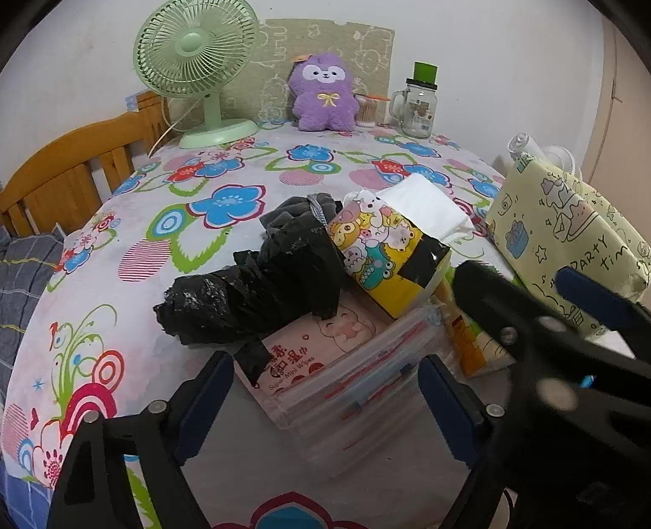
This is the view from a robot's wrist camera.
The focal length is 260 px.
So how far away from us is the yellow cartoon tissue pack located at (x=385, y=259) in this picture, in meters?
0.145 meters

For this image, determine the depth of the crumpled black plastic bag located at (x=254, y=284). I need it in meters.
0.133 meters

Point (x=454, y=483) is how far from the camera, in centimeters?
8.1 centimeters

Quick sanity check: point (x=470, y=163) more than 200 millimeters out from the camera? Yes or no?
yes

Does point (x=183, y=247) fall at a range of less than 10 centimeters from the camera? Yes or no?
no

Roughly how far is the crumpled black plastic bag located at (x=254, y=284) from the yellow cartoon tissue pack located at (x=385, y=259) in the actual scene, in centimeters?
7.3 centimeters

